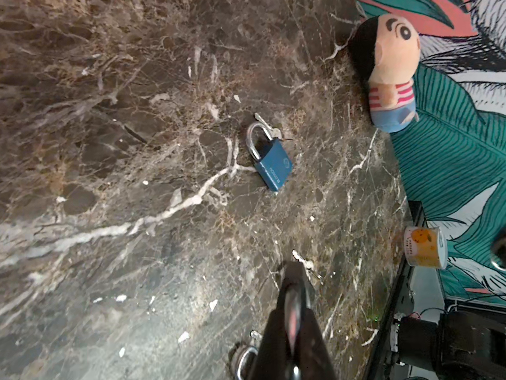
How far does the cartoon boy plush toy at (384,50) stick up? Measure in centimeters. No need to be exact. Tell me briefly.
I'd say 9 centimeters.
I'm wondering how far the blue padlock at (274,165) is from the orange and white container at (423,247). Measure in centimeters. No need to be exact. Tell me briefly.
roughly 41 centimeters
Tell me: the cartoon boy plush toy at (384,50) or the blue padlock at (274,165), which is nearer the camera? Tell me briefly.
Should be the blue padlock.
